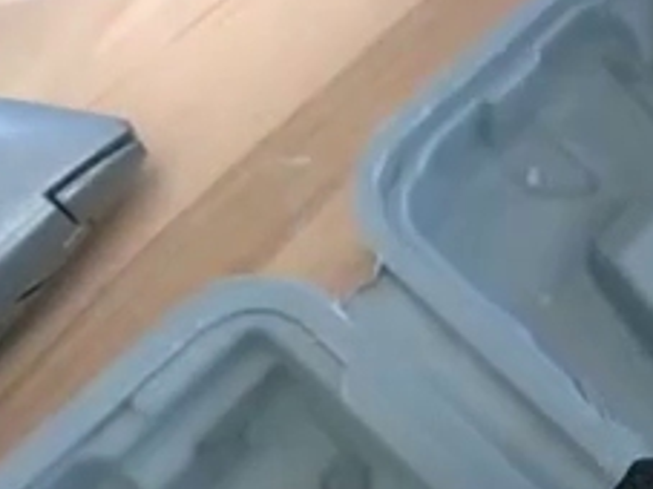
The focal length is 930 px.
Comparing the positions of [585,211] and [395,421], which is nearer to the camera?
[395,421]

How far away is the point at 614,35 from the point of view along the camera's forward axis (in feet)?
0.51

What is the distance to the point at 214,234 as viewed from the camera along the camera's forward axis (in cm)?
15.8

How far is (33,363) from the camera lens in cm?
15.2

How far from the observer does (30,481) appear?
0.399 ft

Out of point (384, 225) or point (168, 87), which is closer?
point (384, 225)

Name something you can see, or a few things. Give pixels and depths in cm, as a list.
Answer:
- halves (493,424): 12.4 cm

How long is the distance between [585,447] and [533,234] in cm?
4.7

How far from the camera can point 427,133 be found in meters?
0.14

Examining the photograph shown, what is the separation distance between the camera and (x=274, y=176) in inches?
6.33

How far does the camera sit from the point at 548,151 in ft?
0.52

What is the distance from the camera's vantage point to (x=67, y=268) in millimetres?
157

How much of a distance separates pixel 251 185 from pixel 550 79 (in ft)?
0.17

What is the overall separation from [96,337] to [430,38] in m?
0.07

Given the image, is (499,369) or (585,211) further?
(585,211)

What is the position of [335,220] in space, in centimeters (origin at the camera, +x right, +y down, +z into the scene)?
(0.2, -0.4, 15.8)

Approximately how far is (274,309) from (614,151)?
0.07 m

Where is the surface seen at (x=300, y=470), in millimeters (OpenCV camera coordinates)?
(-4, 34, 143)
